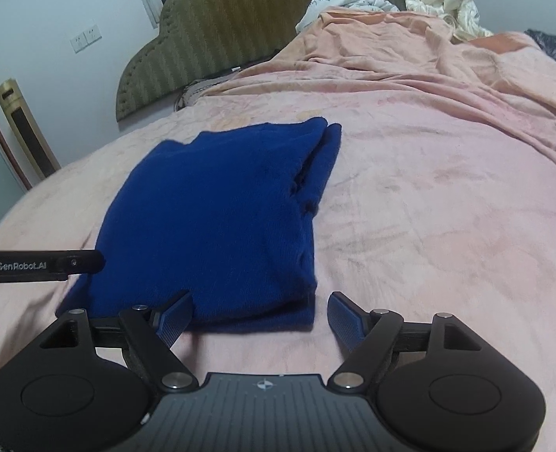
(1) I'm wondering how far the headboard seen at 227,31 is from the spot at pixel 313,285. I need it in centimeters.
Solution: 155.0 cm
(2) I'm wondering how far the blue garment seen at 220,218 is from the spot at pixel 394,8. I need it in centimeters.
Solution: 95.2 cm
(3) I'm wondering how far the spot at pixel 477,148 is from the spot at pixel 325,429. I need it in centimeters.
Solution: 26.8 cm
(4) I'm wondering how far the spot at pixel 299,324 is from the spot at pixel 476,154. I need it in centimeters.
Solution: 21.1 cm
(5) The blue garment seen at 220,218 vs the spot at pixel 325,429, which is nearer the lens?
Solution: The spot at pixel 325,429
